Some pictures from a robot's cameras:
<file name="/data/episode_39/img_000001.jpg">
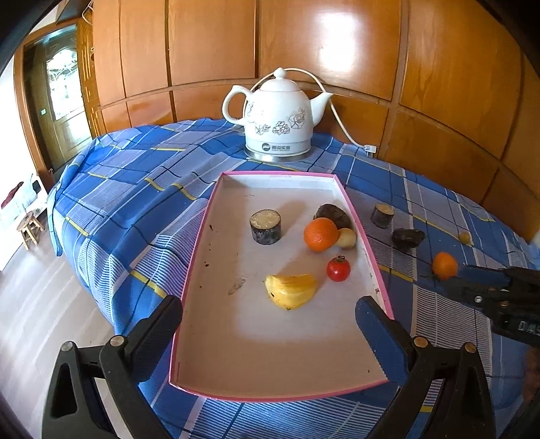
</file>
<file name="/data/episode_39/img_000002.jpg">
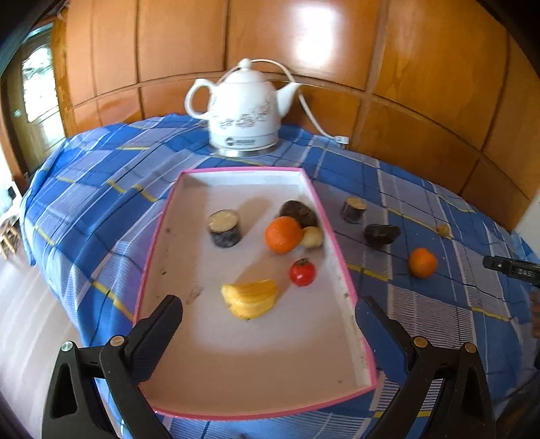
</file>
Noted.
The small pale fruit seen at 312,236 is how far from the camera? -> 223 mm.
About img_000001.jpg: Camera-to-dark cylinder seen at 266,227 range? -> 234 mm.
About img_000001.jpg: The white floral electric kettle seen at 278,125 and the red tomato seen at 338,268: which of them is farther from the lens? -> The white floral electric kettle.
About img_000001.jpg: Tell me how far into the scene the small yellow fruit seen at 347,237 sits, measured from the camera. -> 233 mm.
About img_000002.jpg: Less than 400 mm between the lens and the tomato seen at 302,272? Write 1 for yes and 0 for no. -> 1
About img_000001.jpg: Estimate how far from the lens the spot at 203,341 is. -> 166 mm.
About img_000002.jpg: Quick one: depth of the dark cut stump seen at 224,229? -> 213 mm.
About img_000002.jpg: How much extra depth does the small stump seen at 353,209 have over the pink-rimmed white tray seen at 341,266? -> 77 mm.
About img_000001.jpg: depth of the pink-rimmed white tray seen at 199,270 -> 216 mm.
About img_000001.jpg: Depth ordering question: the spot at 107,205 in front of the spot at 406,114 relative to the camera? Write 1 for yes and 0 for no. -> 1
